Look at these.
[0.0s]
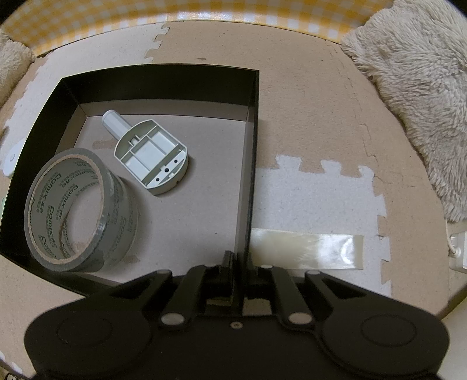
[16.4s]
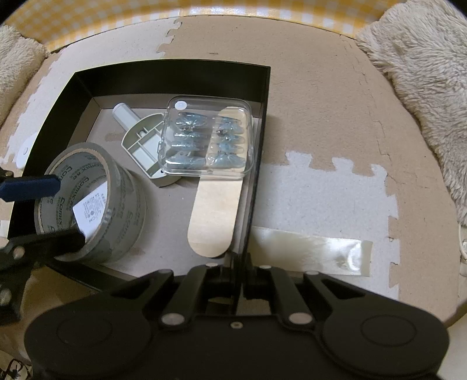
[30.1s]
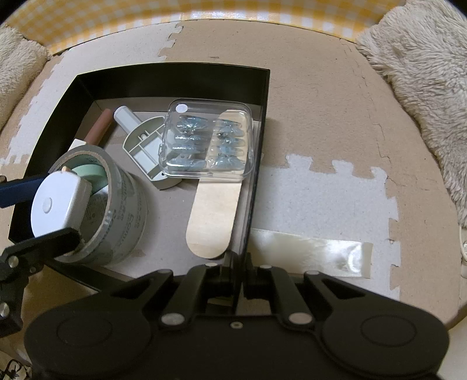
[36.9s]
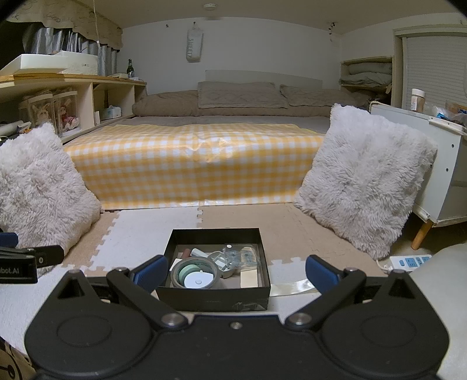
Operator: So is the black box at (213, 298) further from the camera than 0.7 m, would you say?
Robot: No.
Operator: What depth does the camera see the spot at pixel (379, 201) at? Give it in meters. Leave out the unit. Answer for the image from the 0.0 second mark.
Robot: 0.205
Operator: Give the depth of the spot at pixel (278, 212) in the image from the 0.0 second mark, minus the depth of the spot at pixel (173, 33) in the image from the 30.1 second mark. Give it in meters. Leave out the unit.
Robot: -0.081
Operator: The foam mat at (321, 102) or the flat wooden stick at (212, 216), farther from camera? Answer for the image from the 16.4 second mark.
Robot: foam mat
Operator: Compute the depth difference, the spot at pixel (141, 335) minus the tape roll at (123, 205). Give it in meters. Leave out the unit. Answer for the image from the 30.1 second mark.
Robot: -0.092
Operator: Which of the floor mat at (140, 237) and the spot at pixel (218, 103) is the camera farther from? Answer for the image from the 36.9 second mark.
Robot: spot at pixel (218, 103)
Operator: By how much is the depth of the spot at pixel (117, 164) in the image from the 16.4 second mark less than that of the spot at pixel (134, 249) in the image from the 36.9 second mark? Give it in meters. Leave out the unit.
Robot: 0.377
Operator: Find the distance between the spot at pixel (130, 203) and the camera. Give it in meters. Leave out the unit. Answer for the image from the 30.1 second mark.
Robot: 0.146
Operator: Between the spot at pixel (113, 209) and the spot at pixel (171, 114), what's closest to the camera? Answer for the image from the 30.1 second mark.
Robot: spot at pixel (113, 209)
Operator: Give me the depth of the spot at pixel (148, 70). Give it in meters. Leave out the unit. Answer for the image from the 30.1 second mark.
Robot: 0.155
